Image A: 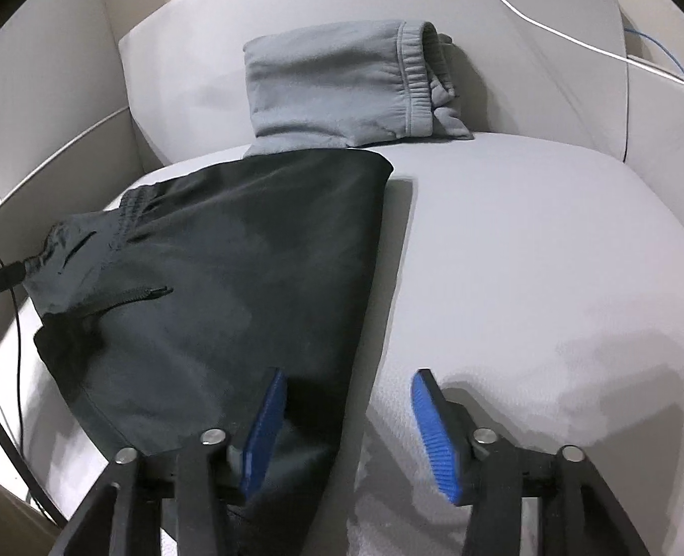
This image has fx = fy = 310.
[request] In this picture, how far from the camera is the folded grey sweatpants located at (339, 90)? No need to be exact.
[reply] about 36 cm
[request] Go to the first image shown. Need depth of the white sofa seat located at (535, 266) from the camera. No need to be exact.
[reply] about 18 cm
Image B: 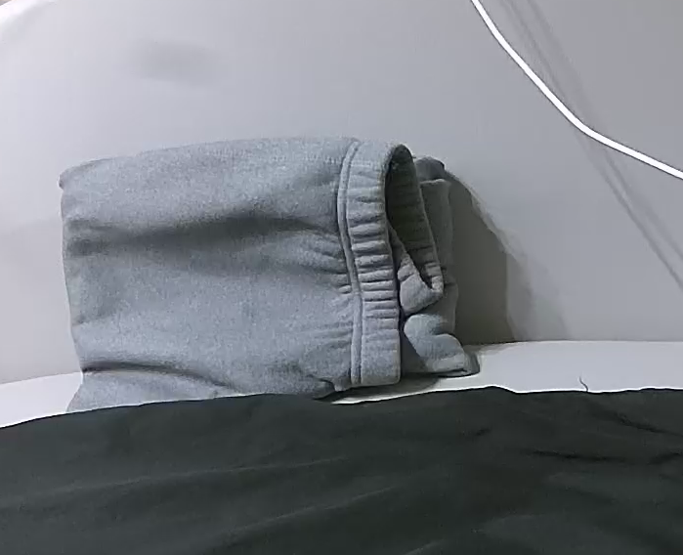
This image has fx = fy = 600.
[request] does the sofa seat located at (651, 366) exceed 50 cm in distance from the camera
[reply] no
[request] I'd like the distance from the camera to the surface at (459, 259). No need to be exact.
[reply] about 52 cm
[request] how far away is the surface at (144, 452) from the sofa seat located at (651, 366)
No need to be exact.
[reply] about 38 cm
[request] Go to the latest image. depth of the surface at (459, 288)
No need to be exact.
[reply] about 52 cm
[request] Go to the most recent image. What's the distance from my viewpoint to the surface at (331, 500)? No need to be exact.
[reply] about 28 cm
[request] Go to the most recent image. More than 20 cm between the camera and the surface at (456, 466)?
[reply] yes
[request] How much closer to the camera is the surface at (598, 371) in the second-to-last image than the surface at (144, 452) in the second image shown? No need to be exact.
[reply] 22 cm
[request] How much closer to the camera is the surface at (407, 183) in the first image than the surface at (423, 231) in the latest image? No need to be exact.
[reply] 16 cm
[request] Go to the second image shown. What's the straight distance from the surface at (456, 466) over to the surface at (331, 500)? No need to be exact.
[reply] about 7 cm
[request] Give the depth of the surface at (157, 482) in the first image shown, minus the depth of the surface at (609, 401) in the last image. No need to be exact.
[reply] -27 cm
